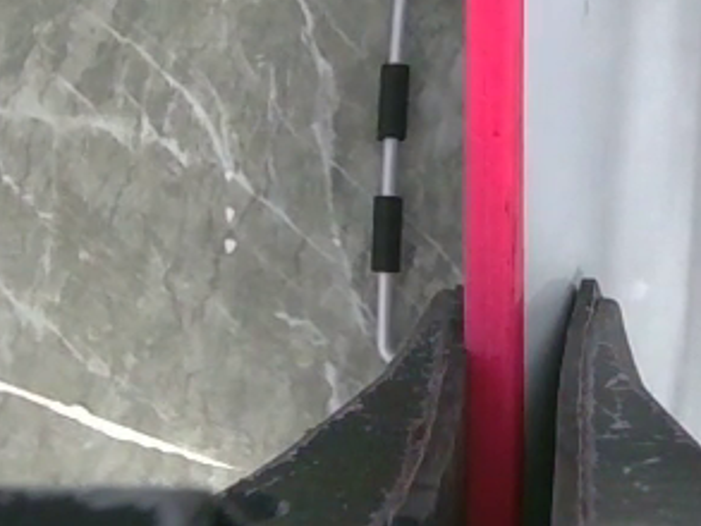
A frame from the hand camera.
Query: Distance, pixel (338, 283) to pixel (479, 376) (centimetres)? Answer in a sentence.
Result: I get 25.2cm.
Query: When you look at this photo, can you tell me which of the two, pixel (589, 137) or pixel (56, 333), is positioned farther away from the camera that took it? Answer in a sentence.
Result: It's pixel (56, 333).
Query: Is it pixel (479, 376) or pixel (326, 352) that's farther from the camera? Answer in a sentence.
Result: Pixel (326, 352) is further away.
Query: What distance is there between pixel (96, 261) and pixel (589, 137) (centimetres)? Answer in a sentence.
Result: I get 24.9cm.
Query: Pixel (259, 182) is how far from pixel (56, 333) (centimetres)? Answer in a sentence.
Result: My estimate is 8.1cm.
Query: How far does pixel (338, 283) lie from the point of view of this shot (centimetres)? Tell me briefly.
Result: Around 36.9cm.
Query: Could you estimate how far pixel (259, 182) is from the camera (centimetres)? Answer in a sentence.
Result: Its depth is about 37.0cm.
